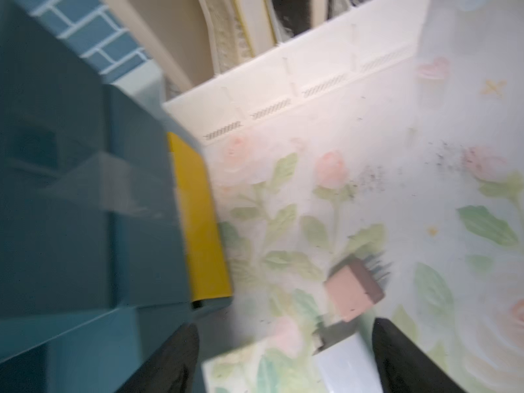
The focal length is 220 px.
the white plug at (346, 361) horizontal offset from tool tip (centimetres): right 6.7
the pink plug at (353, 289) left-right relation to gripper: right
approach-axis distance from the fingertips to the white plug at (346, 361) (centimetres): 6.8
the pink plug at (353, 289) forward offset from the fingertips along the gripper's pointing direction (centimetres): 9.3
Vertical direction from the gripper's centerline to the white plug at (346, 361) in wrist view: down
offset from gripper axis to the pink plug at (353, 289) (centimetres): right 7.2 / down 7.7
